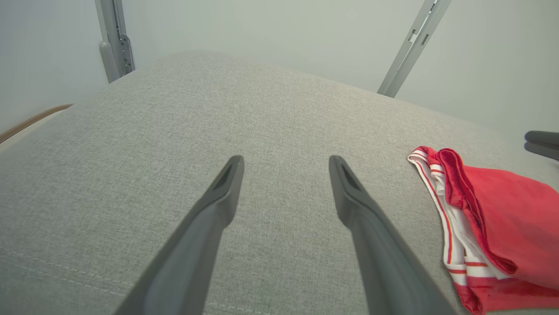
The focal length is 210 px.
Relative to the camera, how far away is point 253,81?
1.242 ft

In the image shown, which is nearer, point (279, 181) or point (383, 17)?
point (279, 181)

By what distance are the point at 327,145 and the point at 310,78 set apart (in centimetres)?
24.5

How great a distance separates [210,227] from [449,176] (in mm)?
288

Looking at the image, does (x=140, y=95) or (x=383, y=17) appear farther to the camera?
(x=383, y=17)

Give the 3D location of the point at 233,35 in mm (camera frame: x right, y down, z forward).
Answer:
(-159, -404, 742)

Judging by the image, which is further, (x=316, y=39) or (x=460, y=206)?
(x=316, y=39)

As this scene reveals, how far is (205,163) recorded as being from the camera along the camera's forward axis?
0.218 m

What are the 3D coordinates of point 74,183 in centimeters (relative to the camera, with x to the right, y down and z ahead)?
(-17.9, 2.9, 17.8)

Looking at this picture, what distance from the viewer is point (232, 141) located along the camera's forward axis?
0.247 m

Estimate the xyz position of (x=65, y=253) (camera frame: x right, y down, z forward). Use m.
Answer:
(-0.157, 0.075, 0.147)

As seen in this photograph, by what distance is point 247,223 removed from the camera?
0.614 feet

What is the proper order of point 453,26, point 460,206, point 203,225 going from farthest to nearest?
point 453,26, point 460,206, point 203,225

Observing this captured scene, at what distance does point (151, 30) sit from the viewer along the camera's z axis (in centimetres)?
75.8

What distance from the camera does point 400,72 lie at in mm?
759

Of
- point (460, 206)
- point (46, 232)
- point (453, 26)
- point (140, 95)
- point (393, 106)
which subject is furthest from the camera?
point (453, 26)

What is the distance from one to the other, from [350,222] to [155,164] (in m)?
0.195

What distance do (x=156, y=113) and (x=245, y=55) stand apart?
23.56 inches

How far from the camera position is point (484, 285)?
176 millimetres

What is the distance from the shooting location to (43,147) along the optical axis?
0.199m

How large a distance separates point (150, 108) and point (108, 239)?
166 mm

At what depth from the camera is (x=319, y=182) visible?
0.232 metres

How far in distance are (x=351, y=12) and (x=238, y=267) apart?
771 mm
